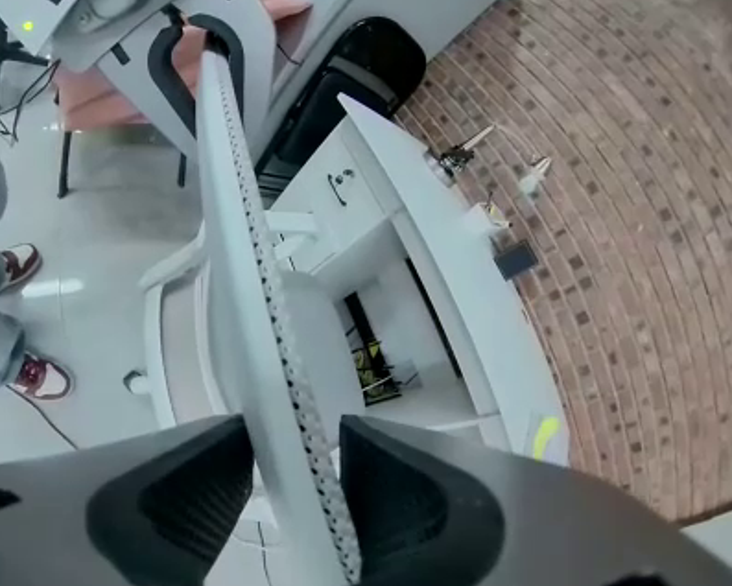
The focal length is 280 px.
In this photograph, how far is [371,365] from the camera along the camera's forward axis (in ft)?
4.389

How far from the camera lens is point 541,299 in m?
0.992

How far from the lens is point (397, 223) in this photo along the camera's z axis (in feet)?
2.221

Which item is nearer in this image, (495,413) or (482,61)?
(495,413)

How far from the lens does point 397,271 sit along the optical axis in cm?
118.3

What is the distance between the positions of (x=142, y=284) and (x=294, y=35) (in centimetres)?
88.7

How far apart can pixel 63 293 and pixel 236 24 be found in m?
0.974

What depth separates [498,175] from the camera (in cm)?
101.5

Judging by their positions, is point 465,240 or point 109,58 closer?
point 109,58

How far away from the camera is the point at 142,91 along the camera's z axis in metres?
0.096

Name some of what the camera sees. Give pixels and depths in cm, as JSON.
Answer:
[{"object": "white desk", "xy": [447, 260], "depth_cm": 62.4}]

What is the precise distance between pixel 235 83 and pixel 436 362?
44.41 inches

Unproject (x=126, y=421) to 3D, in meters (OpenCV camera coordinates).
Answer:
(-0.664, 0.388, 0.569)

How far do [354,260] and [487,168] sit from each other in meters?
0.655

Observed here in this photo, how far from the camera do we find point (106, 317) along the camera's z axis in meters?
0.621

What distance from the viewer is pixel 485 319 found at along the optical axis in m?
0.649

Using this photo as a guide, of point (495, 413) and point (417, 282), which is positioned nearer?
point (495, 413)

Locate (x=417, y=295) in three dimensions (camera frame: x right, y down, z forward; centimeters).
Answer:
(20.9, 1.1, 113.6)
